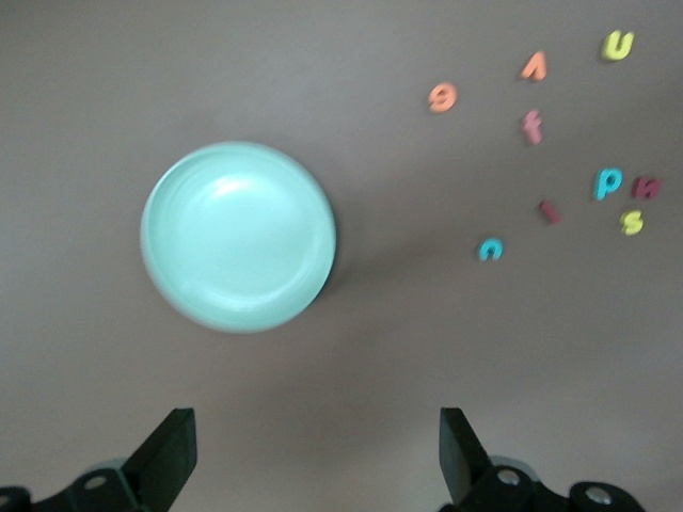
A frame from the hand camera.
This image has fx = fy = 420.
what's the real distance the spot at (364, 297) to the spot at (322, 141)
Roughly 7.0 inches
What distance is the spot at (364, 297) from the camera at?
Roughly 18.8 inches
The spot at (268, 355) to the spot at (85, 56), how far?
Roughly 14.3 inches
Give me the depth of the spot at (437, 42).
Roughly 16.1 inches
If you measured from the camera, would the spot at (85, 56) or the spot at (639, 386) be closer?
The spot at (85, 56)
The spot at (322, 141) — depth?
Roughly 16.9 inches
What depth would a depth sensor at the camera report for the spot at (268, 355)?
Roughly 19.3 inches
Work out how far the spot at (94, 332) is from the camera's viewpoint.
Roughly 18.6 inches
